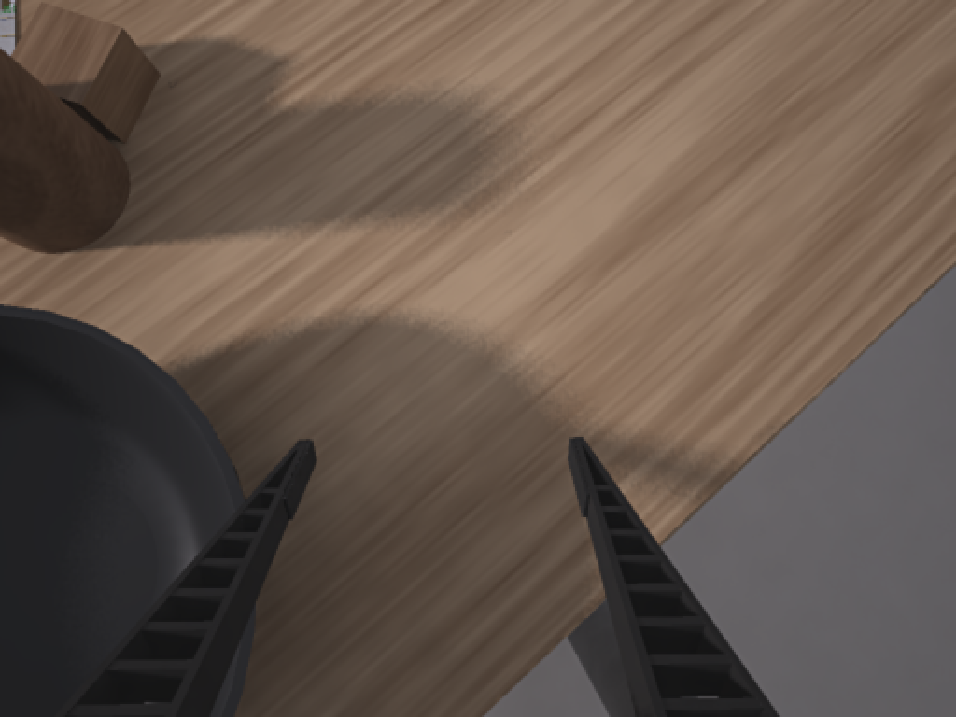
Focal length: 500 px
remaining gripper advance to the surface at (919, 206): 9 centimeters.
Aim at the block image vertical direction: Up.
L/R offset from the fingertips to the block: 13 centimeters left.
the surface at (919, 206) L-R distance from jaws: 19 centimeters right.
